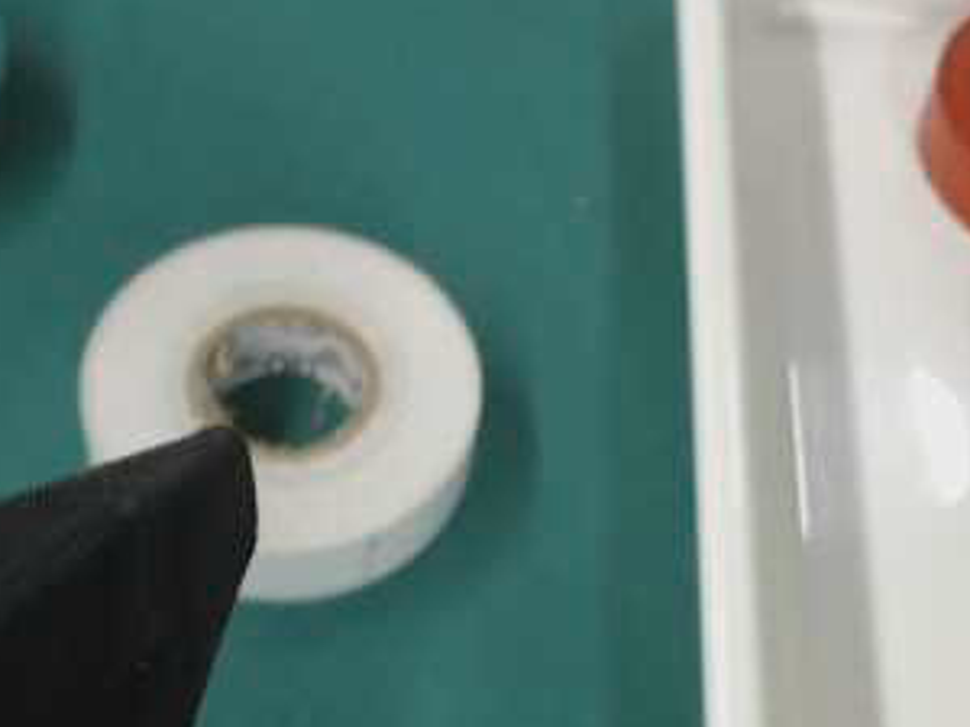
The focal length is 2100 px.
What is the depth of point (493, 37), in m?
0.48
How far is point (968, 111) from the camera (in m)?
0.47
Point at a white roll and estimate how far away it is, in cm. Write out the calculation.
Position in the image: (308, 331)
Opposite edges: (151, 265), (437, 532)
Size in the image = √((437 − 151)² + (532 − 265)²) = 391 px
True size ≈ 7.8 cm
Distance from the camera = focal length × true size ÷ size in the image = 2100 × 7.8 ÷ 391 = 41.9 cm
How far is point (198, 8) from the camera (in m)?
0.48
